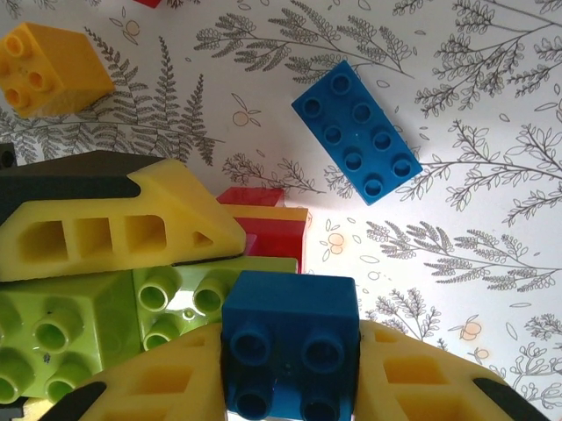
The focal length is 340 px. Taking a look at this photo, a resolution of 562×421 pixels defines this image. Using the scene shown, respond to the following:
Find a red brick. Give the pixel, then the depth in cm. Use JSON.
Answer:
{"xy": [263, 224], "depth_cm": 13.4}

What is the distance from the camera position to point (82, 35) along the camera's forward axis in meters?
0.18

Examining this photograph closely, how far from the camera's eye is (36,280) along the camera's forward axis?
0.09 metres

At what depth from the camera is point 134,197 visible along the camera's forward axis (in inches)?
3.48

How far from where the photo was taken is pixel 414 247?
195 millimetres

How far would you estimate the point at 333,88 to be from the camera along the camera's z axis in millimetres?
152

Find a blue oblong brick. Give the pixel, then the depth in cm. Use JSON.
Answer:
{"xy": [356, 132], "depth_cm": 16.1}

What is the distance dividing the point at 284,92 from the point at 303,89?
10 mm

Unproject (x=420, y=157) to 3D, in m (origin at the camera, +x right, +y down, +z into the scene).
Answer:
(0.071, -0.028, 0.178)

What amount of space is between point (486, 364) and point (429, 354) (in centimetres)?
18.6

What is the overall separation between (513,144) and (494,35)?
0.171ft

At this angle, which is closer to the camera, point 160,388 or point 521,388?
point 160,388

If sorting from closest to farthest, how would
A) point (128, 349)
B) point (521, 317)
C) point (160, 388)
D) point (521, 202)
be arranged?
point (160, 388) → point (128, 349) → point (521, 202) → point (521, 317)

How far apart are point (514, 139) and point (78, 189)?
0.19 meters

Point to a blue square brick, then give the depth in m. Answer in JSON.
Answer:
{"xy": [290, 329], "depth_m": 0.076}

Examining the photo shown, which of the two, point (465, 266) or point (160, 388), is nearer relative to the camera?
point (160, 388)

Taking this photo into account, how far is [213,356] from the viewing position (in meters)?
0.07

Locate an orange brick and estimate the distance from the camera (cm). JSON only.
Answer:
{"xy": [48, 66], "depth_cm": 15.4}

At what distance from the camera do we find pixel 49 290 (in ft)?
0.28

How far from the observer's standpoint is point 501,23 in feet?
0.50

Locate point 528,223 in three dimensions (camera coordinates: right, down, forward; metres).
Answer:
(0.130, 0.007, 0.180)
